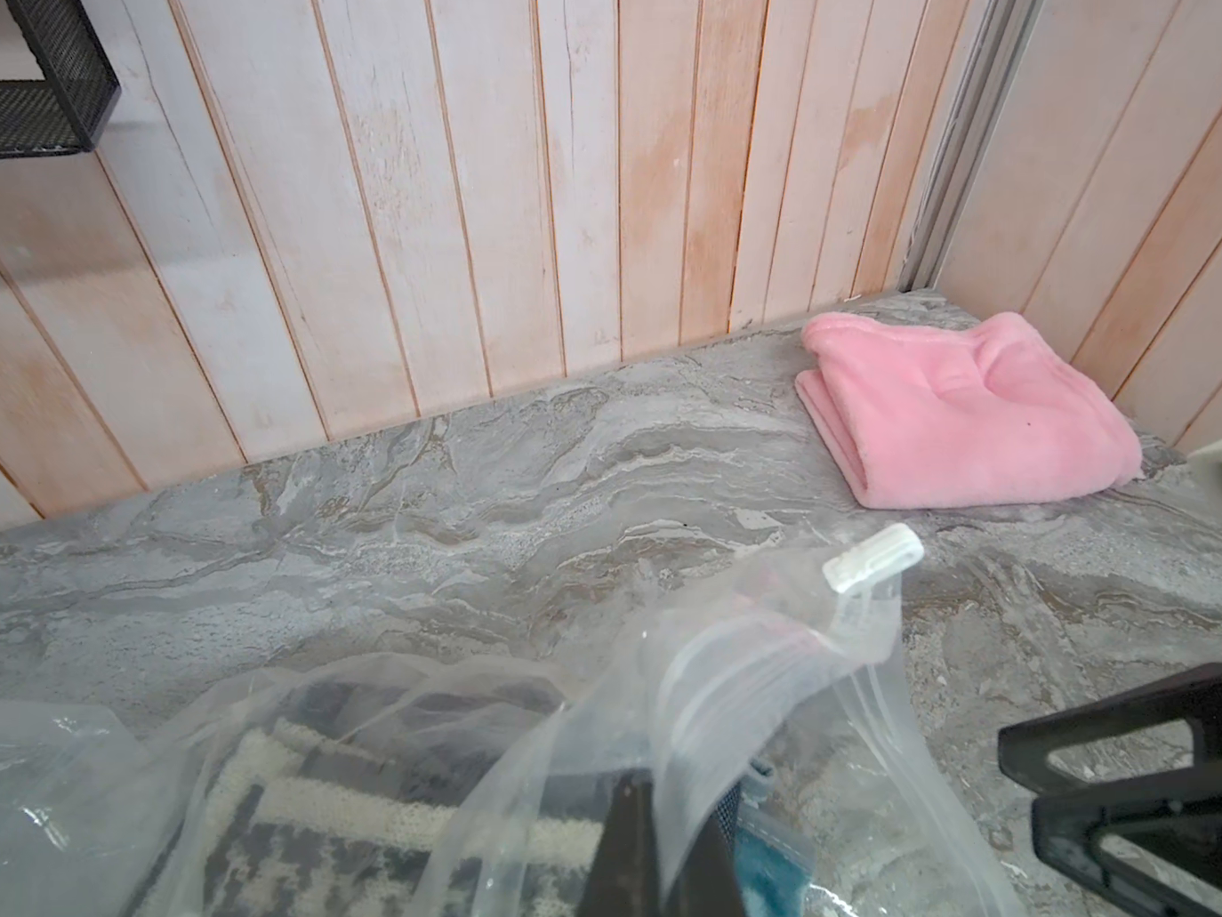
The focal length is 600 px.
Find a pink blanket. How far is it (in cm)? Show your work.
Pixel: (956, 417)
Edge pixels: (809, 411), (1116, 409)
Size in the image = √((1116 − 809)² + (411 − 409)²) = 307 px
Real size ≈ 24.9 cm
Depth = focal length × real size ÷ size in the image = 600 × 24.9 ÷ 307 = 48.7 cm
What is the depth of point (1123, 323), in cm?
59.9
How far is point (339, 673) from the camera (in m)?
0.354
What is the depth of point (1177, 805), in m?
0.156
